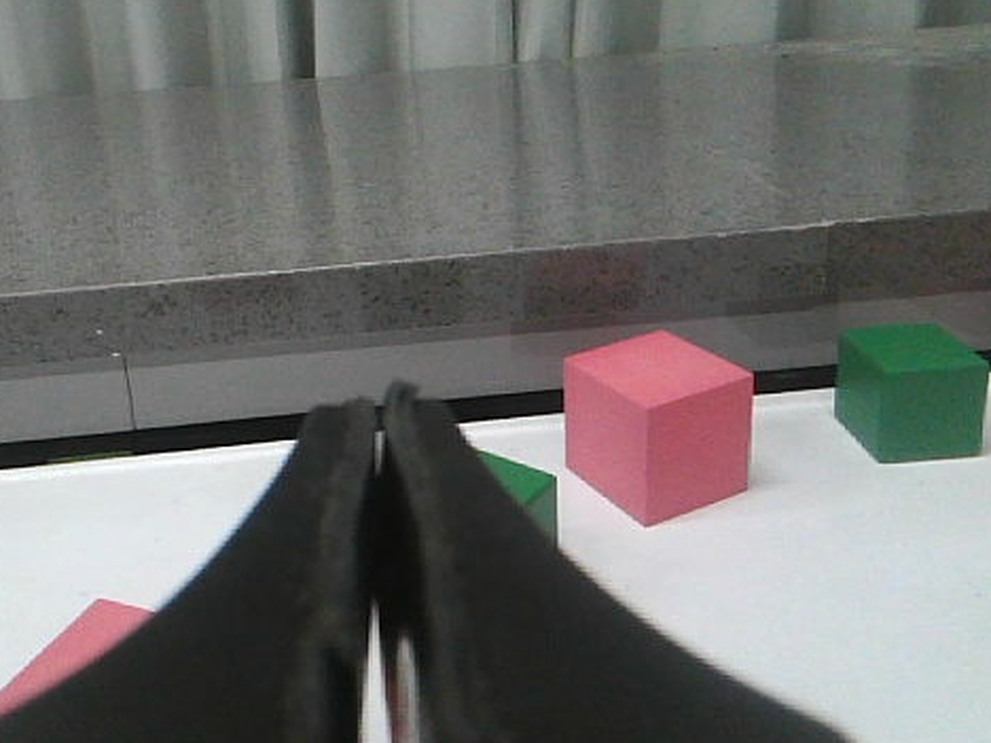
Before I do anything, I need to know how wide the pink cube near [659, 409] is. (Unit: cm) About 8.2 cm
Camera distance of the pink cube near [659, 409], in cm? About 44.7 cm
